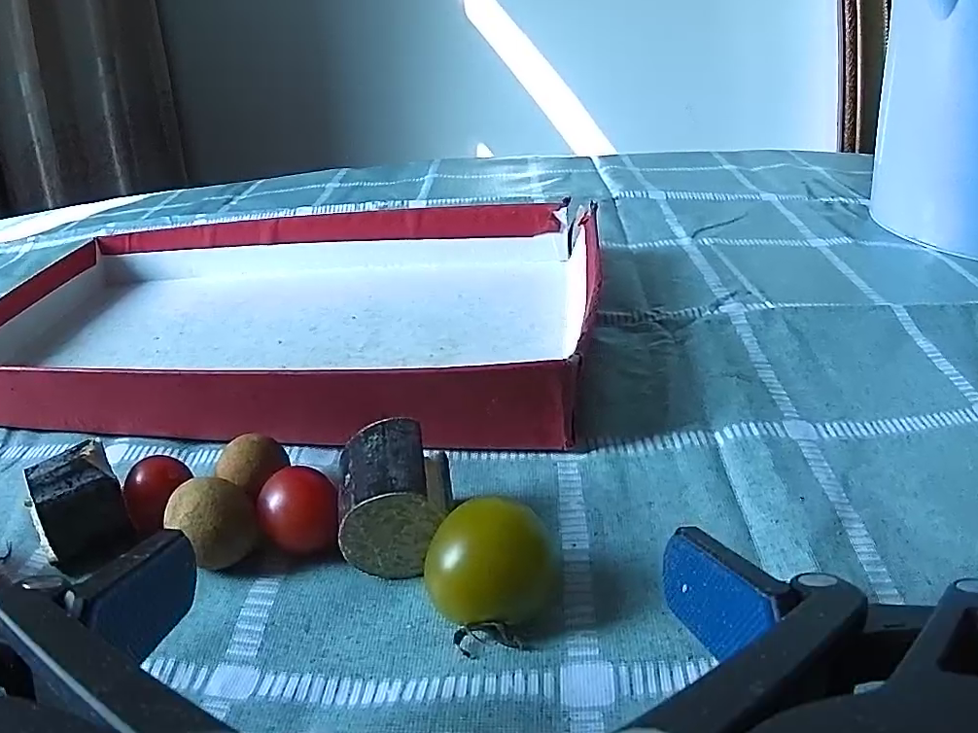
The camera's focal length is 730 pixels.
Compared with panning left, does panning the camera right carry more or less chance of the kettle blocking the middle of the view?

more

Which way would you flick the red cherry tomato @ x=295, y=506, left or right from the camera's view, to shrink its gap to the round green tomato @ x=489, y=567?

right

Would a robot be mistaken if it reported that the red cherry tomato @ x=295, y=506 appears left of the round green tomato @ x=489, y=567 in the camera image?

no

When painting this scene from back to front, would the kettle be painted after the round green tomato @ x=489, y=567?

no

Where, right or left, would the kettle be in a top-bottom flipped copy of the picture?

right

